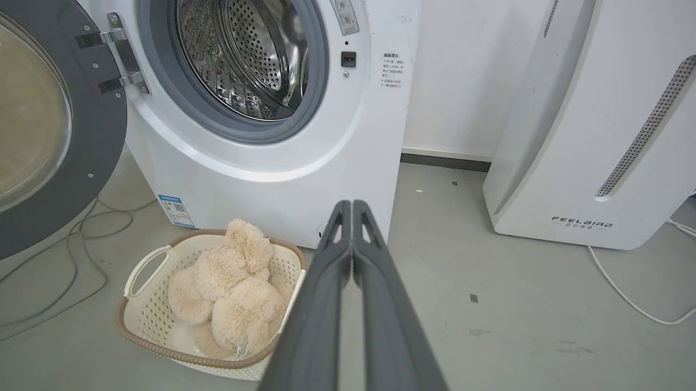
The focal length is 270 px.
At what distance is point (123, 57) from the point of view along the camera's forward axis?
463mm

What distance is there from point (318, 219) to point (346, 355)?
0.915 ft

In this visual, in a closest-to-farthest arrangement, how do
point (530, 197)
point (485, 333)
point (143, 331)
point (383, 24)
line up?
point (383, 24), point (143, 331), point (485, 333), point (530, 197)

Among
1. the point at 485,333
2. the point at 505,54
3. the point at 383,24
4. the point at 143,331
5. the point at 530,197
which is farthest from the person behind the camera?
the point at 505,54

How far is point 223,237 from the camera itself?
0.565 metres

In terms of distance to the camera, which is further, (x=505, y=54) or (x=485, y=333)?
(x=505, y=54)

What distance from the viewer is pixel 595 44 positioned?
423 mm

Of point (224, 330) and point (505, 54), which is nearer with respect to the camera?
point (224, 330)

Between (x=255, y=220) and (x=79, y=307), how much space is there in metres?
0.448

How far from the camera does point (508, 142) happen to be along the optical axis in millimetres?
703

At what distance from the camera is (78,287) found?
63.0 cm

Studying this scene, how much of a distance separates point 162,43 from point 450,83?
75.2 centimetres

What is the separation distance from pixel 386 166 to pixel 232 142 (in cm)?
31.8

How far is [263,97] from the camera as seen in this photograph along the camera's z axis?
0.830 metres

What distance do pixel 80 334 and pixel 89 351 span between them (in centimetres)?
5.6

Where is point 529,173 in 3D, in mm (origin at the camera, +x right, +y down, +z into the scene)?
(422, -43, 611)

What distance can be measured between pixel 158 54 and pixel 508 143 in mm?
809

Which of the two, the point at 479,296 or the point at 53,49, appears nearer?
the point at 53,49

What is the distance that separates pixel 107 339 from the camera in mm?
533

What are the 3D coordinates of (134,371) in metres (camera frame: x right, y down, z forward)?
(-0.408, 0.346, 0.488)

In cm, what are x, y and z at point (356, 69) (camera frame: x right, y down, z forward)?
(1.5, -18.8, 40.7)

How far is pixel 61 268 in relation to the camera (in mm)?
673

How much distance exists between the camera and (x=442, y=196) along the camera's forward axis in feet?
2.942
